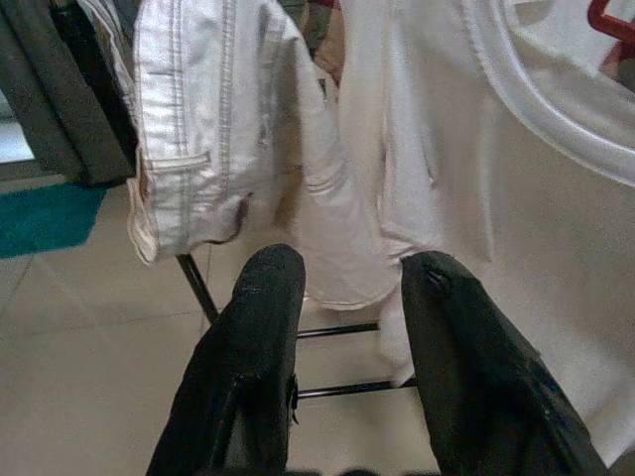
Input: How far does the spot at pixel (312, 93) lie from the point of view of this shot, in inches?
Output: About 13 inches.
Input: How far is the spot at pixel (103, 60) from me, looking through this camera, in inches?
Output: The camera is 15 inches from the spot at pixel (103, 60).
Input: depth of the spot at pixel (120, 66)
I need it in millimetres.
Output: 393 millimetres from the camera.
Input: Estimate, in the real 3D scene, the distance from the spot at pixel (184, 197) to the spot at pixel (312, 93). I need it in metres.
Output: About 0.14 metres.
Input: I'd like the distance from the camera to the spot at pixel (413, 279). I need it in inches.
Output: Approximately 4 inches.
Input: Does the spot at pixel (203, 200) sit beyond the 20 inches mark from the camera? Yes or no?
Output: No
